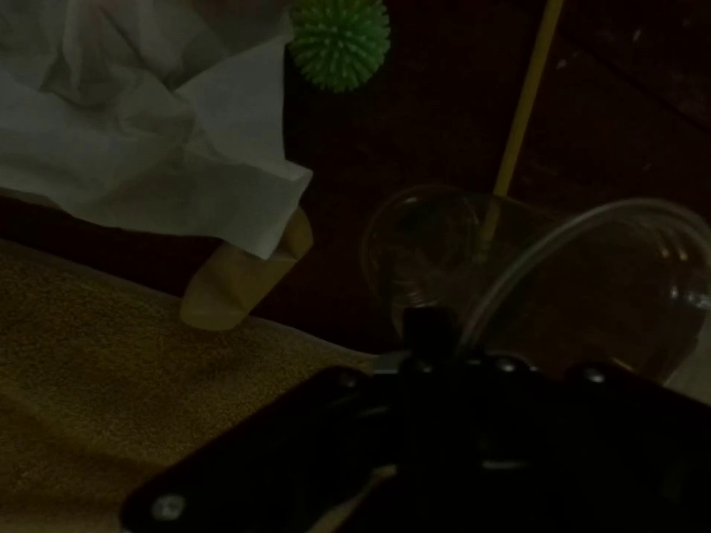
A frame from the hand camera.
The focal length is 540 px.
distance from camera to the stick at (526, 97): 0.256m
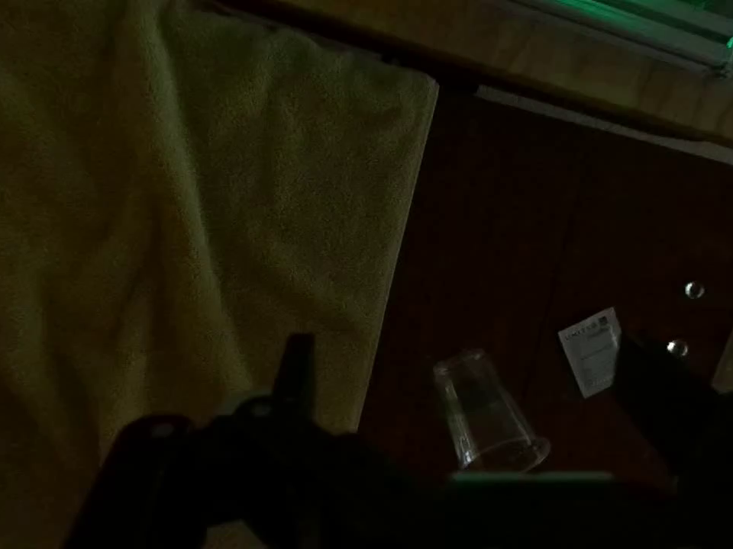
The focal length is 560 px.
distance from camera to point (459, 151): 0.549m
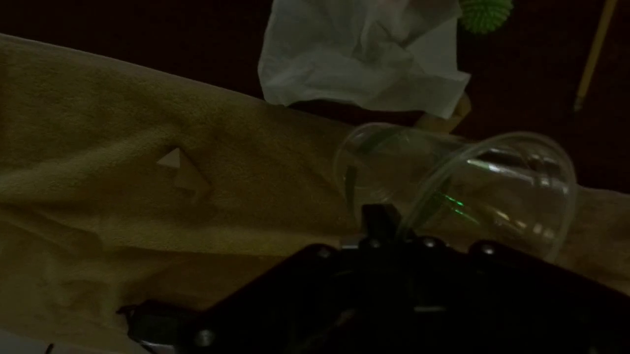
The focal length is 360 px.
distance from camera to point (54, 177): 0.421m
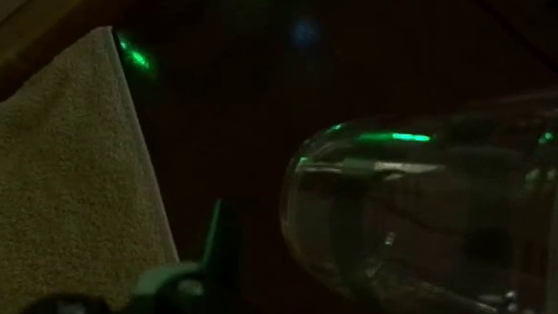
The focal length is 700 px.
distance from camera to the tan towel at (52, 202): 0.367m
